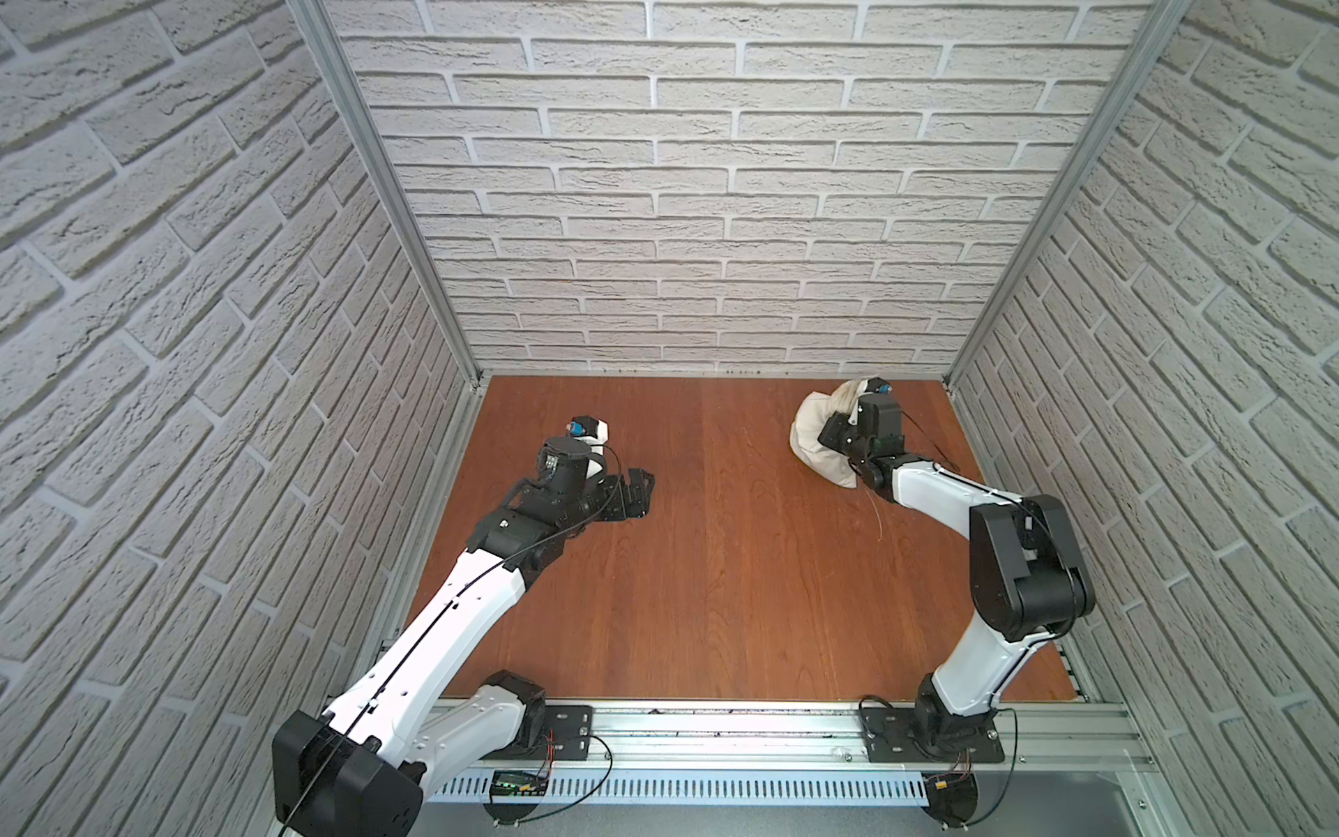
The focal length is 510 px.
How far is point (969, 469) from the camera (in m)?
1.07
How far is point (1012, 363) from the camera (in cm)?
105.7
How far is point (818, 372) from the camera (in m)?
1.27
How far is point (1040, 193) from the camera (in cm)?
91.2
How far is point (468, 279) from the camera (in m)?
1.06
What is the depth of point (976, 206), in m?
0.94
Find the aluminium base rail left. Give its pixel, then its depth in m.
(420, 520), 1.037 m
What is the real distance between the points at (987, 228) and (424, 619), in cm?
111.6
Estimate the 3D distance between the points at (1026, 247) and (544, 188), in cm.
92.1
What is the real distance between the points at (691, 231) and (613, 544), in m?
0.62
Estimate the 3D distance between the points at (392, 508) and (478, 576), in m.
0.58
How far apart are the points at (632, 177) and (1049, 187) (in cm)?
74.9
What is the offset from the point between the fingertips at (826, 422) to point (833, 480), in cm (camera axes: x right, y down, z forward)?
2.3, 11.8, 3.2
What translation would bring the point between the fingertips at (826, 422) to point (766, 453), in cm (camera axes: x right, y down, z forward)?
-10.2, 6.7, 10.0
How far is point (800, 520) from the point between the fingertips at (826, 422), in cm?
19.9
